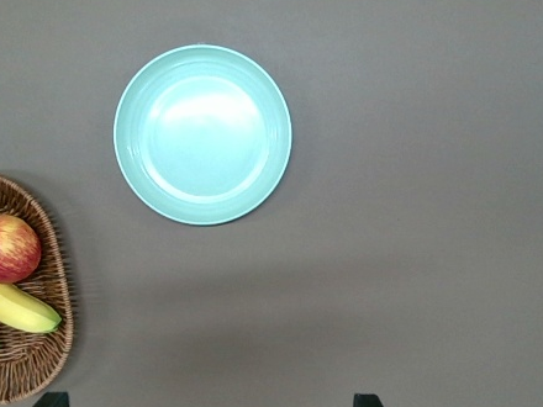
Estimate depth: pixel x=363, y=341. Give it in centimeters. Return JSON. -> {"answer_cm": 58.2}
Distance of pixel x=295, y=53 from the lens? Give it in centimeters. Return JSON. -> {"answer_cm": 55.3}
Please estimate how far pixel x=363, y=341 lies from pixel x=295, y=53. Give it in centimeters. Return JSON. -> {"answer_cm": 34.9}
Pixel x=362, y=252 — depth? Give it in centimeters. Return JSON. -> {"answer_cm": 57.4}
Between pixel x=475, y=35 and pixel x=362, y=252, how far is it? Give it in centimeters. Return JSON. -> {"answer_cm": 27.9}
